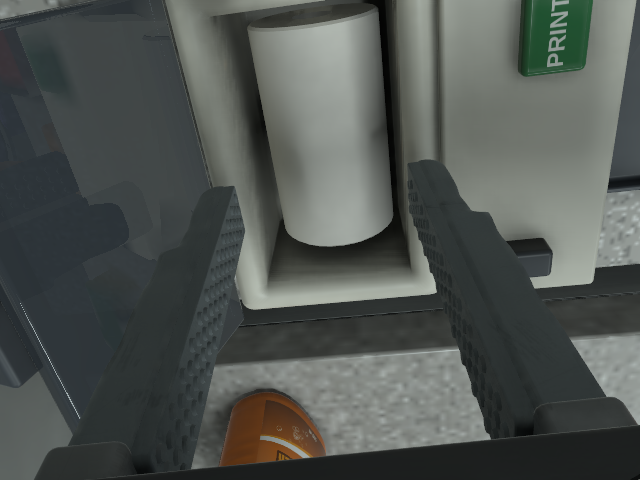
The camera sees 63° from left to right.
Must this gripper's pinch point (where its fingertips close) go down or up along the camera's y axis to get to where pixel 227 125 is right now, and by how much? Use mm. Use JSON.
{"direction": "up", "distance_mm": 27}

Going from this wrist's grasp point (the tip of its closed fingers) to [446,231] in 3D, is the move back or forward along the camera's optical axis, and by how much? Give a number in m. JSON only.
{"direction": "back", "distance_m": 0.045}

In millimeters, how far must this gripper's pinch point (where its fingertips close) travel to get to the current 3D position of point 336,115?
42

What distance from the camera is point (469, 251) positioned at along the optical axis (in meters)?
0.11

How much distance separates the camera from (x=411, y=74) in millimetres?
174

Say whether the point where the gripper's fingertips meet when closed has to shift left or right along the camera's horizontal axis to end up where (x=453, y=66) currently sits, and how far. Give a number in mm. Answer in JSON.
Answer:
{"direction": "right", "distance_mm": 42}

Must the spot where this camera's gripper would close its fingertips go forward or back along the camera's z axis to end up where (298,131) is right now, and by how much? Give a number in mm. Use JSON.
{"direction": "forward", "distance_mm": 31}

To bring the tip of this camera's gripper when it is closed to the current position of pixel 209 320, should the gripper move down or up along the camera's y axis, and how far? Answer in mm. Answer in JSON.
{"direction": "down", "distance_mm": 32}

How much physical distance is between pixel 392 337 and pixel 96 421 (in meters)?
0.27

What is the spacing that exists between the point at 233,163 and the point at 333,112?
0.04 metres

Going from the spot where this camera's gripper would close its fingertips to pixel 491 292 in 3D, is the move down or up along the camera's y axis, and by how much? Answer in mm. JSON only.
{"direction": "down", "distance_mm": 23}

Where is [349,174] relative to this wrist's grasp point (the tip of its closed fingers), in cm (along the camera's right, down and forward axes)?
(1.0, -1.2, 3.8)

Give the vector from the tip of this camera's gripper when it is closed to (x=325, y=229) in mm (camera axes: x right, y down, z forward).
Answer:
(1, 9, 50)

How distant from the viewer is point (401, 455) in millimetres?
61

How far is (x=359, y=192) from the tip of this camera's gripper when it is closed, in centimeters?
4.6

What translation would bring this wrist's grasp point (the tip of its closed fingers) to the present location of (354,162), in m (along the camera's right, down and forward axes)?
(0.012, -0.017, 0.037)

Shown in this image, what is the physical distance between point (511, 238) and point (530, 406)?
0.443 feet

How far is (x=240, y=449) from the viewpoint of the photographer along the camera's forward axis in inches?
12.23

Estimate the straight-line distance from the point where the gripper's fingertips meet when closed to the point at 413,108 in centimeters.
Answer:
4.5

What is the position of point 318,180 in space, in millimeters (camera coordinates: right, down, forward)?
(-1, -23, 207)
